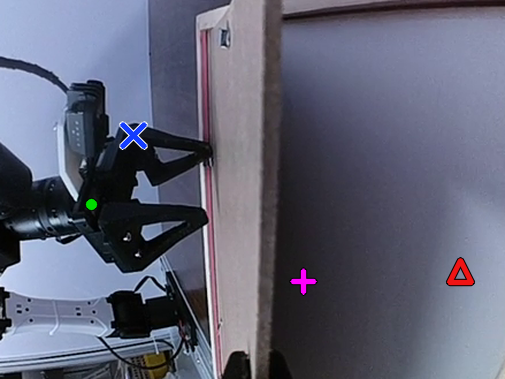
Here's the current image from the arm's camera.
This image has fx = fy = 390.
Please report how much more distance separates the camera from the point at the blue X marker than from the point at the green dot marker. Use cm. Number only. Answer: 5.0
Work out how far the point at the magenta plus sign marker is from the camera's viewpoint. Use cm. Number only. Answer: 25.3
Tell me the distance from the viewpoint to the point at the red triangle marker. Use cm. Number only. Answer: 13.1
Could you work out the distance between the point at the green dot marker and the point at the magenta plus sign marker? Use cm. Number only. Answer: 17.1
